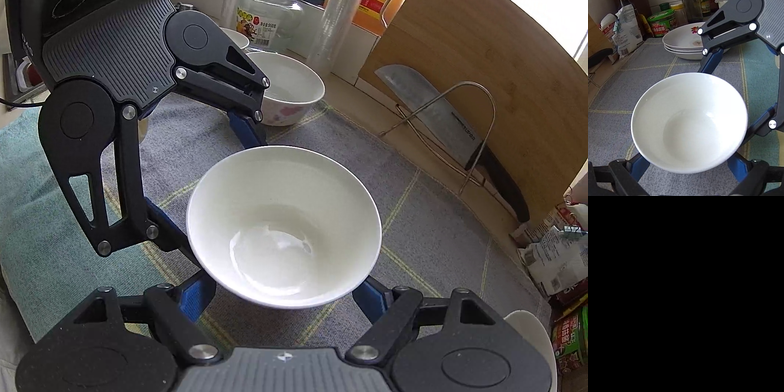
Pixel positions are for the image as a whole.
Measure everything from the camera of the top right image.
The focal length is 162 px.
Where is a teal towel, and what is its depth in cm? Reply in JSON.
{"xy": [760, 89], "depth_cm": 25.3}
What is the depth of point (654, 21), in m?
0.483
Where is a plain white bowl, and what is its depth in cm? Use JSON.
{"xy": [689, 124], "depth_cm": 17.9}
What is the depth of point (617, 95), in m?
0.323
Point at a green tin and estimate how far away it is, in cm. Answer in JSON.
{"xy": [662, 22], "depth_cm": 48.7}
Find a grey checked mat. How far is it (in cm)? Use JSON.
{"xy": [609, 120], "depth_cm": 27.3}
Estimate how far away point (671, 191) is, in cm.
16.9
